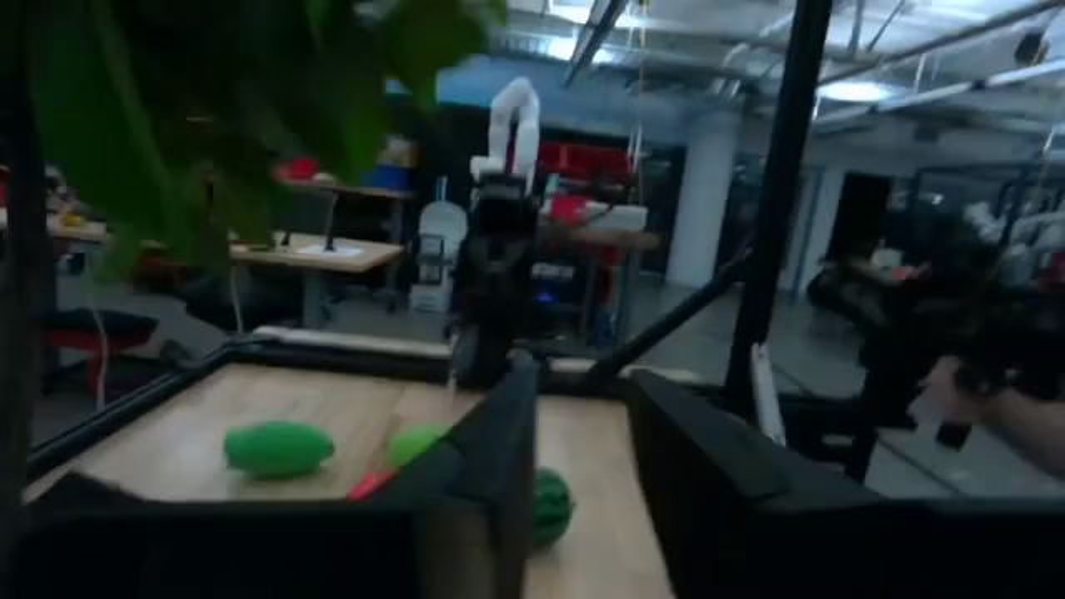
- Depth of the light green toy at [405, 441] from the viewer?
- about 514 mm
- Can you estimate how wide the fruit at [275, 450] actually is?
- about 48 mm
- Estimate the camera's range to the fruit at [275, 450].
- about 469 mm
